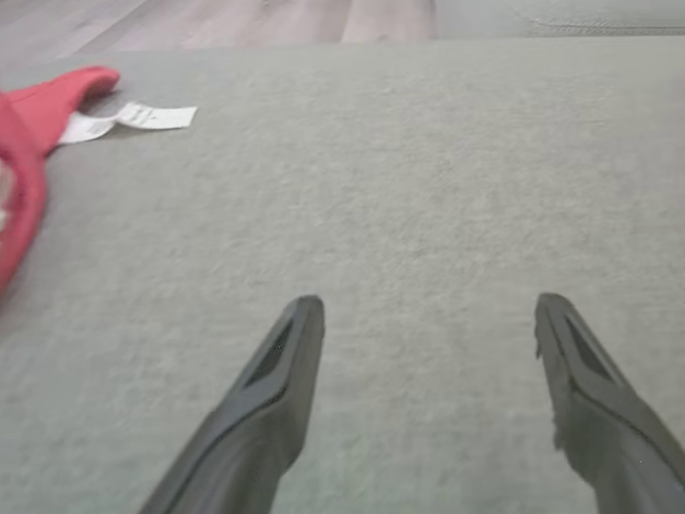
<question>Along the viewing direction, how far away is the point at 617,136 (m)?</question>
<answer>0.226</answer>
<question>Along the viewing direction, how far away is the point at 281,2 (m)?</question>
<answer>1.875</answer>
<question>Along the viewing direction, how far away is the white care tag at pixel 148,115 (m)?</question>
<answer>0.291</answer>
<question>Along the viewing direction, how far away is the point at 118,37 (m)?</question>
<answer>1.681</answer>
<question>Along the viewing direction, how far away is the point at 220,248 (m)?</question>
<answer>0.198</answer>
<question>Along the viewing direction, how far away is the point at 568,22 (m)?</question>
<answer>0.530</answer>
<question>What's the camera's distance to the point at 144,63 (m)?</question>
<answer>0.367</answer>
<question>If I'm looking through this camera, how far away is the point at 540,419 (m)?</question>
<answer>0.133</answer>
